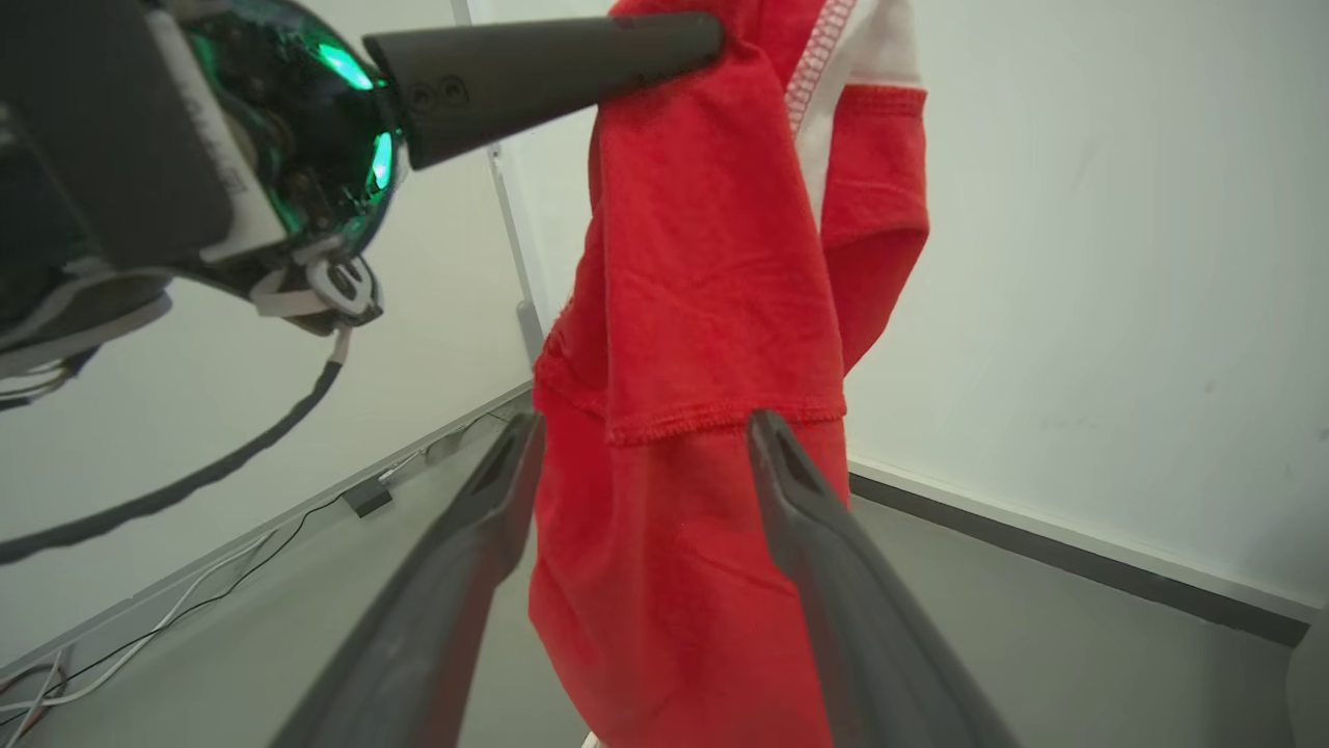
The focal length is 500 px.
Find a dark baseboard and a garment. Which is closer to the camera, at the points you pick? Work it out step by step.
Dark baseboard: pixel (1031, 549), depth ≈ 61.7 cm
Garment: pixel (759, 230), depth ≈ 12.8 cm
Comparison: 12.8 < 61.7
Closer: garment
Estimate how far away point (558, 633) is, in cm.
15.6
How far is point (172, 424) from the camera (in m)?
0.591
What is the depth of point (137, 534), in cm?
58.5
